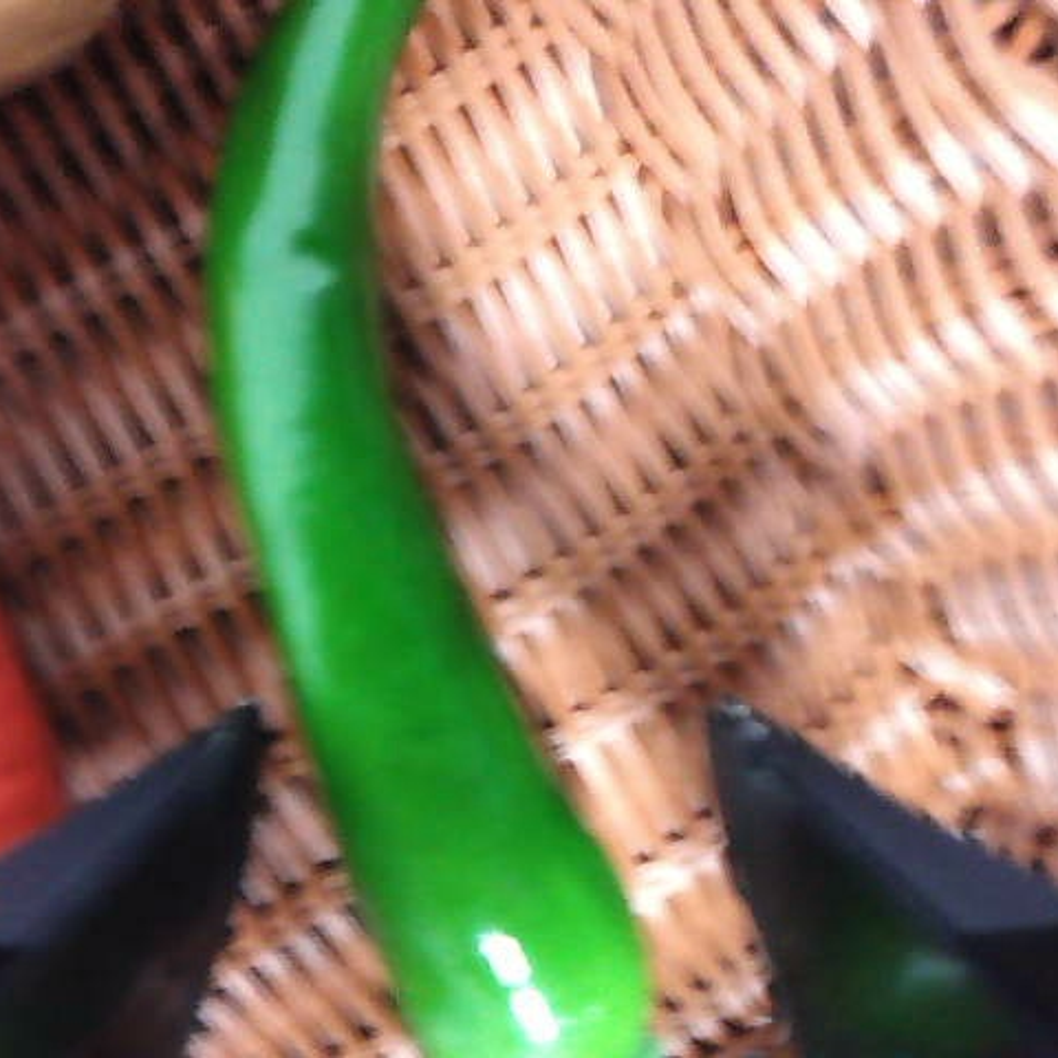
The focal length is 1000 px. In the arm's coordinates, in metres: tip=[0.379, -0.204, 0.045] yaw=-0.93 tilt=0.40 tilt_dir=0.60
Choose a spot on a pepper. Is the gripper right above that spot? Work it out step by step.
Pepper: at (360, 598)
Going straight down, the gripper lands at: (496, 770)
Error right in the picture: about -0.015 m
Error up in the picture: about 0.021 m
Picture right, in the arm's axes = (cos(yaw), sin(yaw)) = (cos(-0.93), sin(-0.93)) = (0.598, -0.802)
Picture up, in the arm's axes = (-sin(yaw), cos(yaw)) = (0.802, 0.598)
Move = error right * picture right + error up * picture up = -0.015 * (0.598, -0.802) + 0.021 * (0.802, 0.598) = (0.008, 0.025) m
Target = tip + move = (0.379, -0.204) + (0.008, 0.025) = (0.387, -0.179) m
Length of the move = sqrt(0.008^2 + 0.025^2) = 0.026 m
Lined up (within 0.02 m)? 0.026 >= 0.02, so no
